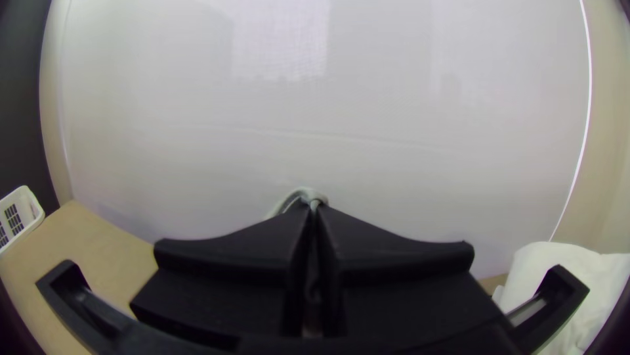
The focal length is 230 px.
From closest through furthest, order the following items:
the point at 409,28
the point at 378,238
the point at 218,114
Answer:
the point at 378,238 < the point at 409,28 < the point at 218,114

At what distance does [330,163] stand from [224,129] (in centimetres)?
19.6

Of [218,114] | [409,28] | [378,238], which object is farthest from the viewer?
[218,114]

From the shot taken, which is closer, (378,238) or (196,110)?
(378,238)

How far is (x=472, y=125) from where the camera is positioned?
33.7 centimetres

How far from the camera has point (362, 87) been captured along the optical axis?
0.34 meters

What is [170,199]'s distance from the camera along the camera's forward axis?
0.43m

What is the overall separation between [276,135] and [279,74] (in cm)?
10.1

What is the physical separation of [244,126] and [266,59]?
11.9 centimetres

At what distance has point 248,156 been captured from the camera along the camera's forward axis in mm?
385

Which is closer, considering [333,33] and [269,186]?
[333,33]

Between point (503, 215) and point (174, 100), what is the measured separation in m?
0.76

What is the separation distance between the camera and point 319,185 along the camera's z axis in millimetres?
388

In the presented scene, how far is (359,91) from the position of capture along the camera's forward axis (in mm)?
343

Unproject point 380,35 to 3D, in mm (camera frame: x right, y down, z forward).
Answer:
(104, -184, 315)

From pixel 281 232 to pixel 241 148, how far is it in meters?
0.35

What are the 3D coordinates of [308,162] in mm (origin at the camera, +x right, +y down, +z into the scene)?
(-13, 20, 379)

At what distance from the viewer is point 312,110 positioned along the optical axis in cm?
35.6

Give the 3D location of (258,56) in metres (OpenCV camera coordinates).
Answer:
(-0.094, -0.155, 0.340)

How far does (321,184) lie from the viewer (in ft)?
1.27

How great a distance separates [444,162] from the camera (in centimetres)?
35.9

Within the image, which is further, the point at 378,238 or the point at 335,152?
the point at 335,152

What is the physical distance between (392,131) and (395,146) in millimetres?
26
